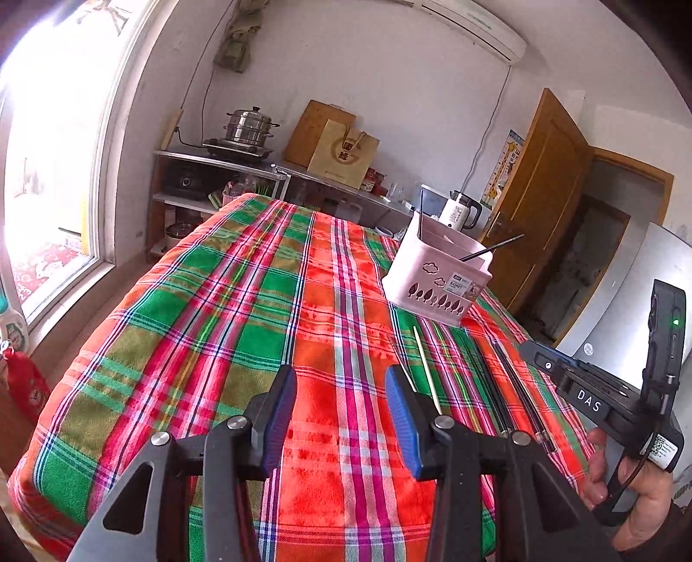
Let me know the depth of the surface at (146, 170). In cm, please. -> ~93.5 cm
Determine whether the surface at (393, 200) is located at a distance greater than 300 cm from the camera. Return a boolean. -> false
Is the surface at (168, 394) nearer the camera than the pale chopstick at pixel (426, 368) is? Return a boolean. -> true
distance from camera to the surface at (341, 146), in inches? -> ~48.8 in
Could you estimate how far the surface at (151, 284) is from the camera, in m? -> ~0.236 m
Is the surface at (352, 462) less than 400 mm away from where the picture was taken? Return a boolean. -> true
